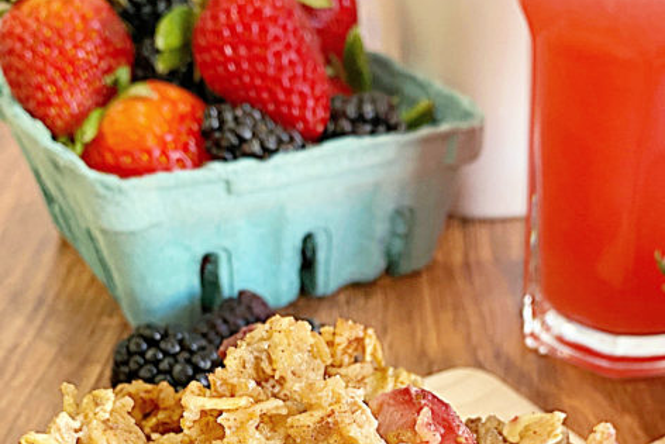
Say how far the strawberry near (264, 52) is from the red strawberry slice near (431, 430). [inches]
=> 4.7
